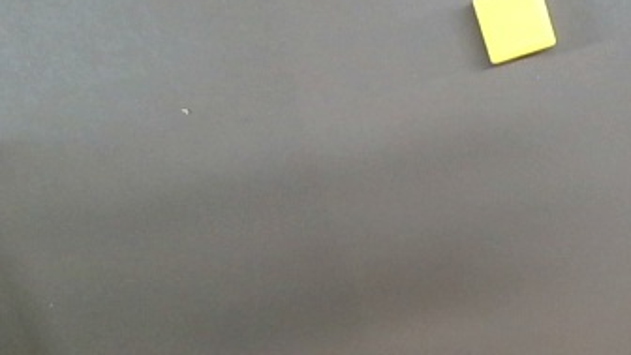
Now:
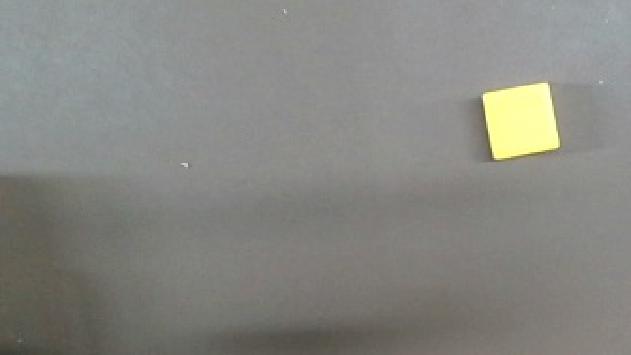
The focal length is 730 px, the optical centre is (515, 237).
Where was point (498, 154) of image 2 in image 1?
[496, 59]
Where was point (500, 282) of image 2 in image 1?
[513, 190]
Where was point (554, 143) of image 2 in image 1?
[551, 41]
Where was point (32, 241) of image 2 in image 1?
[47, 206]
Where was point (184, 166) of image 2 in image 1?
[185, 112]
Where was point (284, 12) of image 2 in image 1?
out of view
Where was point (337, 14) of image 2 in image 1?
out of view
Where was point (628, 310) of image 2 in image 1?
out of view
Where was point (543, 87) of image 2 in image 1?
out of view
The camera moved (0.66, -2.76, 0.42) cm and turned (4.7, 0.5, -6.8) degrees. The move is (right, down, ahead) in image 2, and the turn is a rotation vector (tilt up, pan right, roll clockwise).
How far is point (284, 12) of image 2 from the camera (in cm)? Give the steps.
Same point in image 1: out of view, so can't triangulate
Depth by eye ≈ 57.1 cm
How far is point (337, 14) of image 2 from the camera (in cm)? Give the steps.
Same point in image 1: out of view, so can't triangulate
Depth by eye ≈ 56.9 cm
